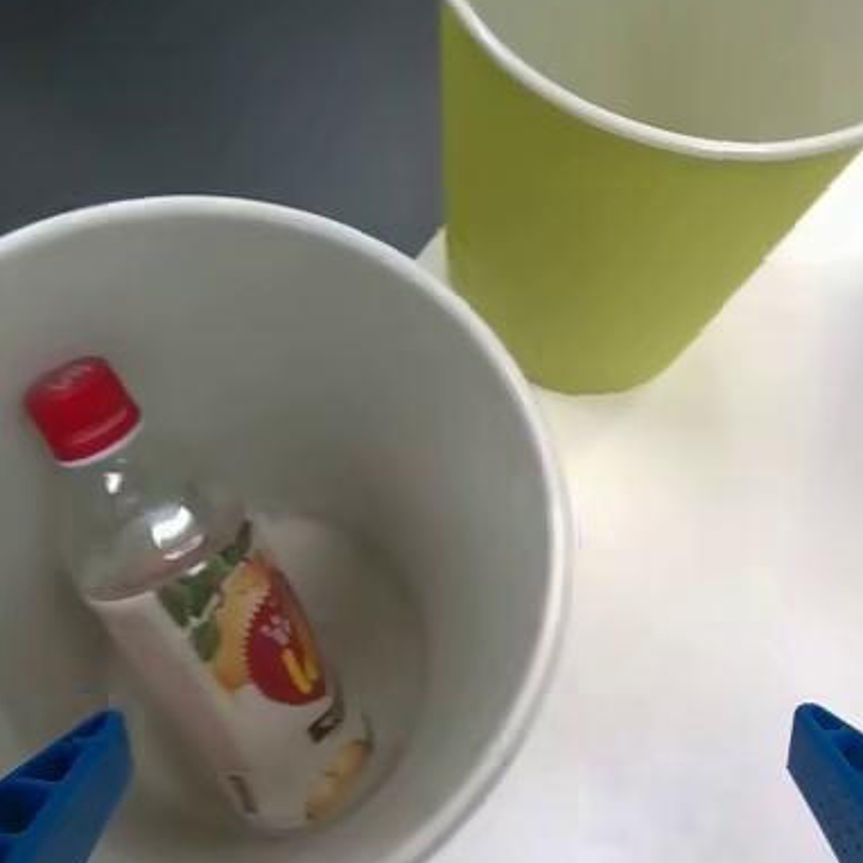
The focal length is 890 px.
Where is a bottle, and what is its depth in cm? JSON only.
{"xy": [193, 595], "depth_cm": 30.9}
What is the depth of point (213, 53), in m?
1.53
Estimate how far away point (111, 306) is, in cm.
29.7
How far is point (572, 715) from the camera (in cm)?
45.2
